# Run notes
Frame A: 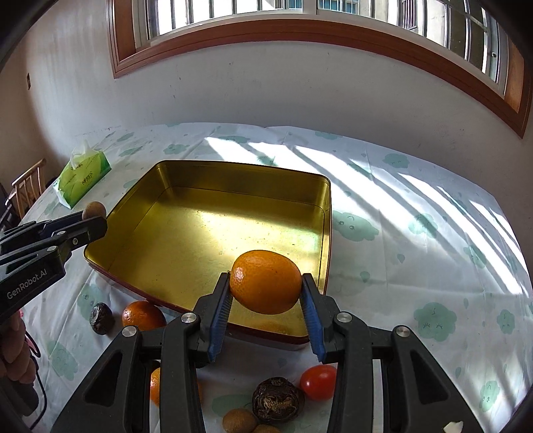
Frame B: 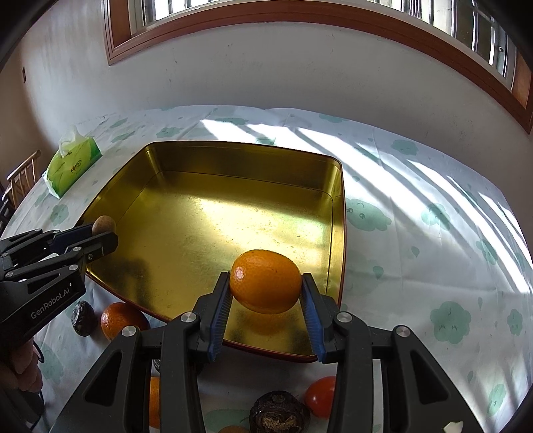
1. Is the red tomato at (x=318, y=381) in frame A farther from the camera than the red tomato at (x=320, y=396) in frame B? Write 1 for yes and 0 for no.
1
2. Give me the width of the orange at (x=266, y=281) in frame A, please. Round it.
4 centimetres
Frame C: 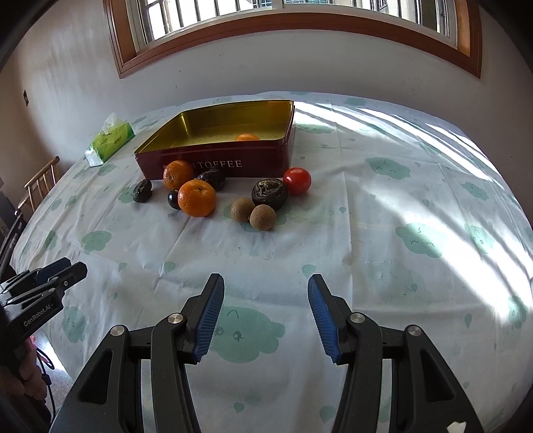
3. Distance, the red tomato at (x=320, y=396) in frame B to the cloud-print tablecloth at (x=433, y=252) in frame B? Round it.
19 centimetres
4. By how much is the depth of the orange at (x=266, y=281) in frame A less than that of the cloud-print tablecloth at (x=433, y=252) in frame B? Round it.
7 centimetres
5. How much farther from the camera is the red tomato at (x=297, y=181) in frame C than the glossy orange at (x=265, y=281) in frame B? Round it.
11 centimetres
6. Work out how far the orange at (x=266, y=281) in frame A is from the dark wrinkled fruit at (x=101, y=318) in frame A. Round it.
17 centimetres
